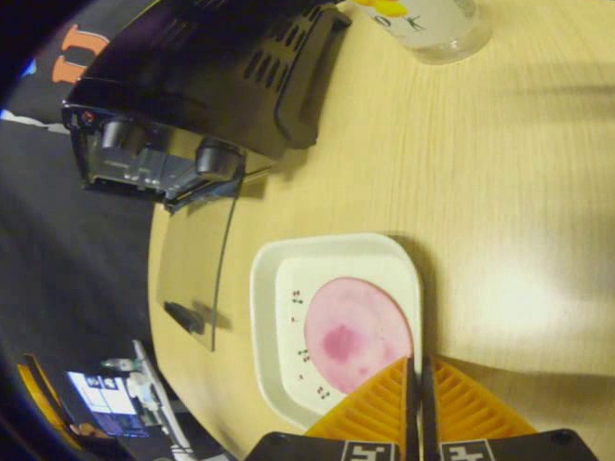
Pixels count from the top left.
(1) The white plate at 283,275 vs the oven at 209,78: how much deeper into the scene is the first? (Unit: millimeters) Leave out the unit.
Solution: 48
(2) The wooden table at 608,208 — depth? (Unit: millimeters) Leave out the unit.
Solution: 76
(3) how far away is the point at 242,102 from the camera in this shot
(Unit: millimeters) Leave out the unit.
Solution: 195
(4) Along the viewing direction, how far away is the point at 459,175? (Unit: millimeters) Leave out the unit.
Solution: 138
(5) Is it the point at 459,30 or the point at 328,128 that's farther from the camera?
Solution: point at 328,128
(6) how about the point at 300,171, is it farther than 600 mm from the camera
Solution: No.
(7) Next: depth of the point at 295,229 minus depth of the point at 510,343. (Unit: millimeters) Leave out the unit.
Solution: 136
